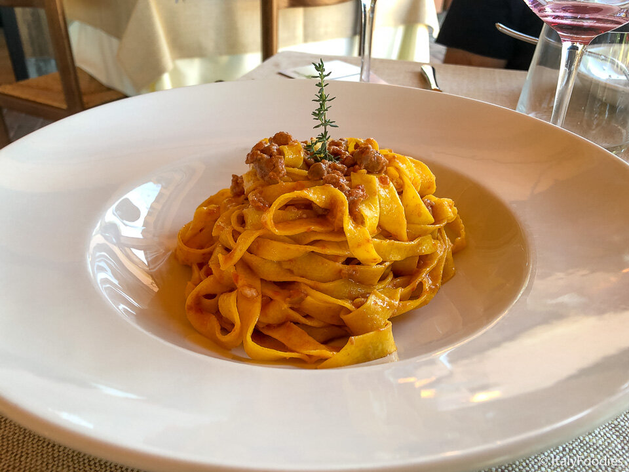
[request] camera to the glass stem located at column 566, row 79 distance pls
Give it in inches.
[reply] Its depth is about 22.7 in.
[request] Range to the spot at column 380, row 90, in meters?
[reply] That's 0.657 m.
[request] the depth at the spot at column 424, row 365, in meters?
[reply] Close to 0.402 m.
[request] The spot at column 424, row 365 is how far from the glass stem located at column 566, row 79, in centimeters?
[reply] Roughly 27.3 cm.
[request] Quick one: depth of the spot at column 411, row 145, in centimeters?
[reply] The depth is 62.5 cm.
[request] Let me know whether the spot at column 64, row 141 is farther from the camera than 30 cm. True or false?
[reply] True.
